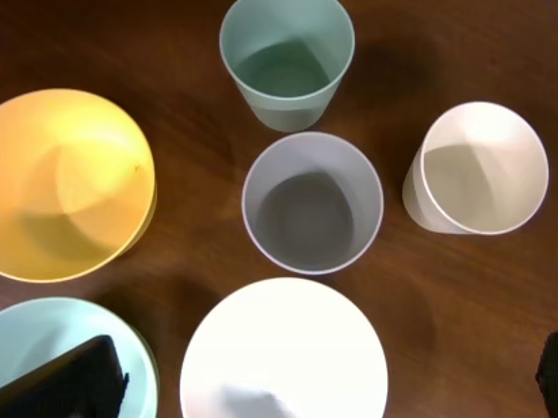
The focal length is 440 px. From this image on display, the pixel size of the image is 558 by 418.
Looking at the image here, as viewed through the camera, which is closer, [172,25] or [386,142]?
[386,142]

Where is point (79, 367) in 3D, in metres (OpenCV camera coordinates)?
(-0.036, 0.029, 0.086)

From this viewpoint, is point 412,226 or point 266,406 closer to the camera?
point 266,406

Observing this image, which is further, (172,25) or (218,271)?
(172,25)

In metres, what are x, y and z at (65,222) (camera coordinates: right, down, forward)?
(-0.145, 0.009, 0.323)

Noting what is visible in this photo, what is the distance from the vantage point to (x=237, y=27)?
10.69 inches

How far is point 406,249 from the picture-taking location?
1.023 feet

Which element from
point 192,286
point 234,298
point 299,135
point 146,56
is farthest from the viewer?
point 146,56

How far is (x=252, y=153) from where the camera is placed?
0.330 meters

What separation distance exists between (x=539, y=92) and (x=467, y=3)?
0.314 ft

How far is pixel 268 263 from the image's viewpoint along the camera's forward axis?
1.032 feet

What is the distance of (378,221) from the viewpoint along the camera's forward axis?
9.06 inches

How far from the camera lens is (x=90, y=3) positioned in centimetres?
35.7

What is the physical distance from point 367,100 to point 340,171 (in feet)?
0.287

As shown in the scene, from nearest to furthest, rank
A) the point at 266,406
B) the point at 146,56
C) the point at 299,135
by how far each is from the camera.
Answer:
the point at 299,135 → the point at 266,406 → the point at 146,56

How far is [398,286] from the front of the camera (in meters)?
0.308

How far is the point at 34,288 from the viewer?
31.9cm

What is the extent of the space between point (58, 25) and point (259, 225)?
229mm

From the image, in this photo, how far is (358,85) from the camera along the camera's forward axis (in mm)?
336

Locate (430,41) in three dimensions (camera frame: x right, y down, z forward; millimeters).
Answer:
(122, -136, 341)

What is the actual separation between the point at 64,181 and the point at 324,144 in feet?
0.630

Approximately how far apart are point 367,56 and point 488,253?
179 millimetres

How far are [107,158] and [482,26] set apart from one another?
31.1cm
